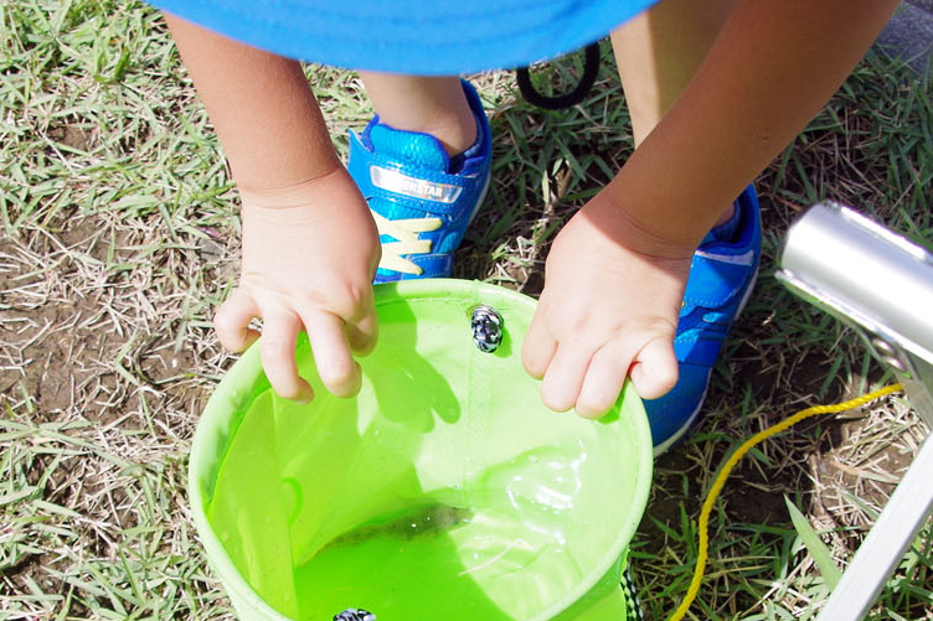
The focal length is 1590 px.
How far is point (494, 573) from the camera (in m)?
0.793
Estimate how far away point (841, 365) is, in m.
0.828
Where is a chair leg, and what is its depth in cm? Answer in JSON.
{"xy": [851, 599], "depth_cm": 61.3}
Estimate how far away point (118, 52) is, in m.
0.952
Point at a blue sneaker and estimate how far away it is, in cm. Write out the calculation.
Position in the image: (706, 320)
Endpoints: (658, 454), (753, 189)
Size in pixels = √((753 - 658)² + (454 - 189)²) = 282 px
Real size ≈ 13.9 cm
Distance from the camera = focal length × real size / size in pixels = 1590 × 13.9 / 282 = 78.4 cm
